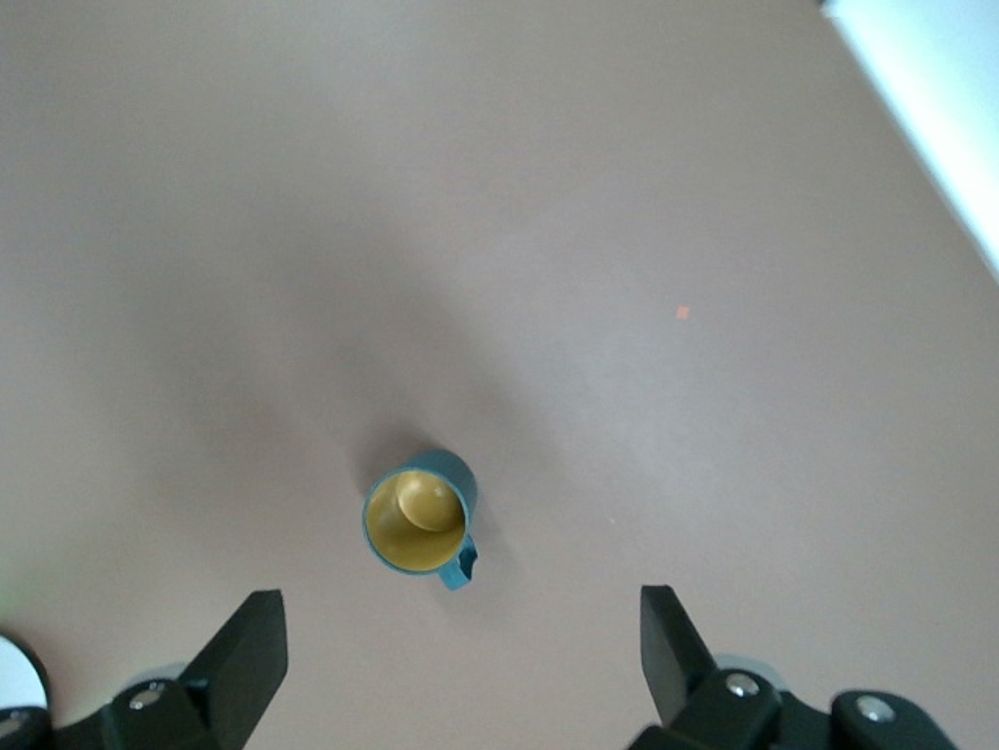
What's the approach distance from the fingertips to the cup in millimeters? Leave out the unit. 363
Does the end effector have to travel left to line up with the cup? yep
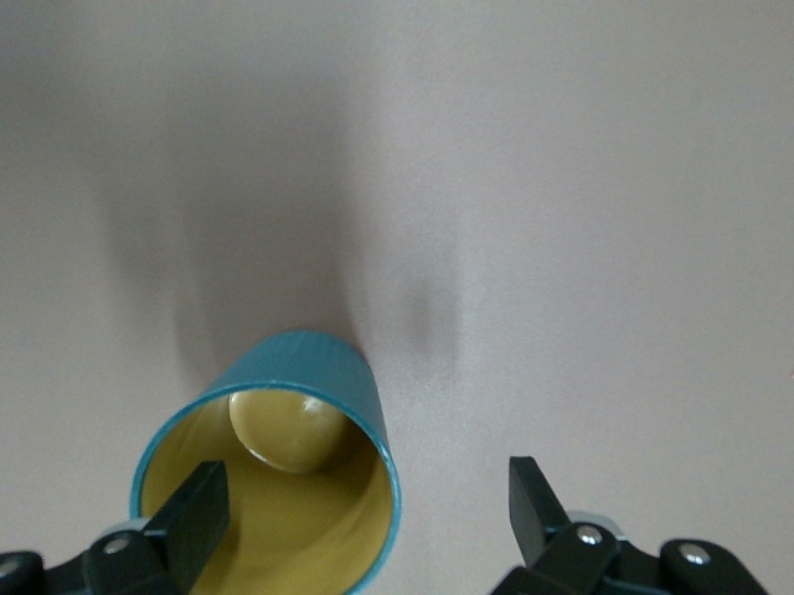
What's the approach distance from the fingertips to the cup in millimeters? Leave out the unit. 66
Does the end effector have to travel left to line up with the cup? yep
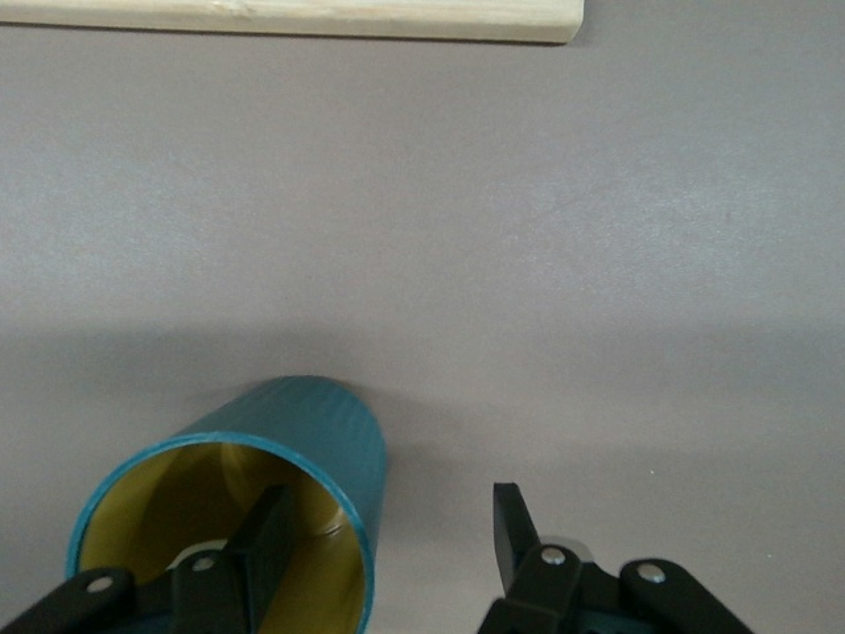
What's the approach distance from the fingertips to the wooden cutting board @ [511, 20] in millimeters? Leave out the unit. 56
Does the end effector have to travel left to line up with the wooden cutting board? nope
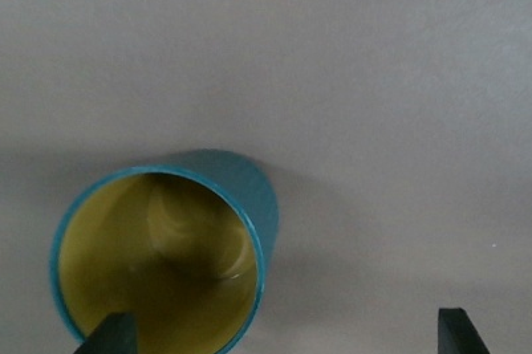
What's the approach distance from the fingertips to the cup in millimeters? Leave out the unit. 119
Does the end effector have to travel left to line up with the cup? yep
